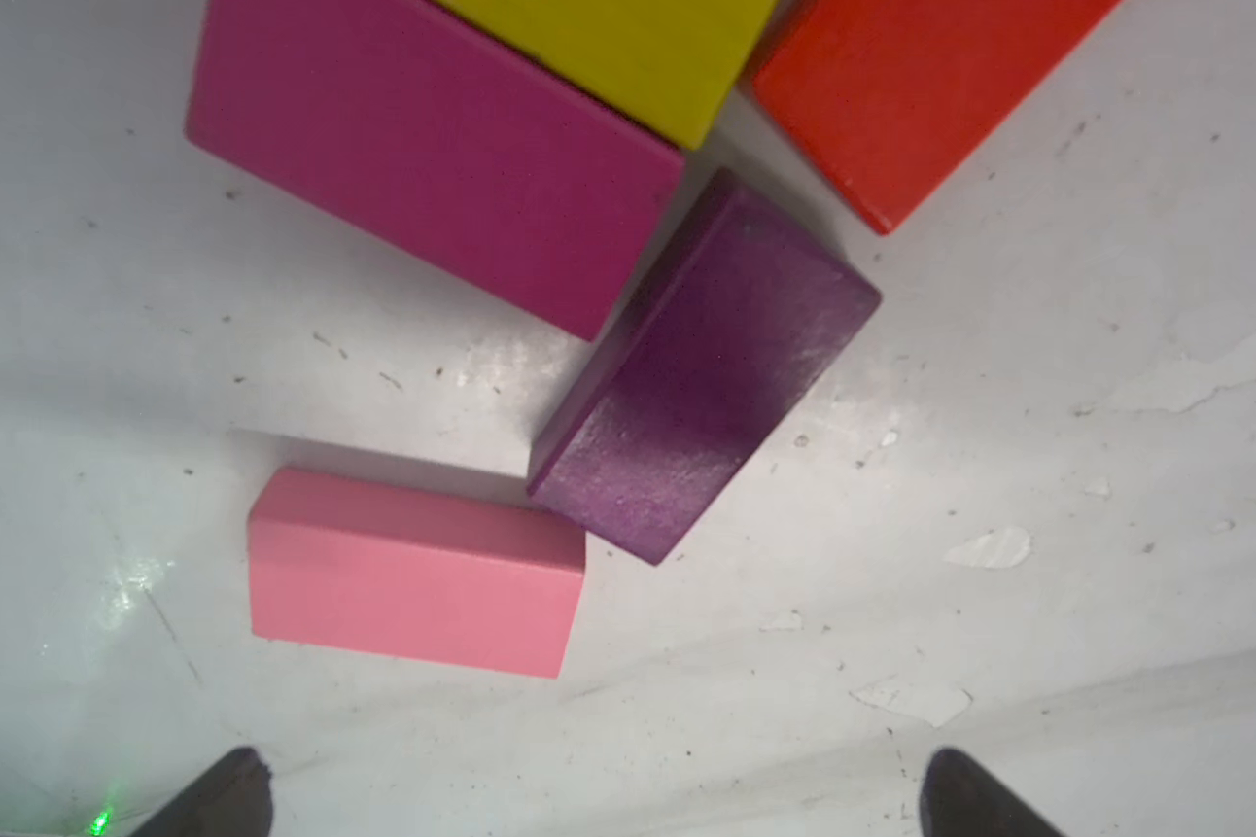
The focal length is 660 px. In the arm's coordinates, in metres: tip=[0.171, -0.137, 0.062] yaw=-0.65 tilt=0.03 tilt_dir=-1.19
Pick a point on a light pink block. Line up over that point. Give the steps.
Light pink block: at (413, 574)
Going straight down, the gripper lands at: (596, 556)
Gap right in the image ≈ -0.033 m
Gap up in the image ≈ 0.009 m, ignoring height (the point only appears below the landing spot because of the viewpoint)
Image right, in the arm's axes = (cos(yaw), sin(yaw)) = (cos(-0.65), sin(-0.65)) = (0.796, -0.605)
Image up, in the arm's axes = (-sin(yaw), cos(yaw)) = (0.605, 0.796)
Move = gap right × image right + gap up × image up = -0.033 × (0.796, -0.605) + 0.009 × (0.605, 0.796) = (-0.021, 0.027) m
Goal = tip + move = (0.171, -0.137) + (-0.021, 0.027) = (0.150, -0.110) m
Distance to move = √((-0.021)² + 0.027²) = 0.034 m
Lined up before moving (within 0.02 m)? 0.034 ≥ 0.02, so no
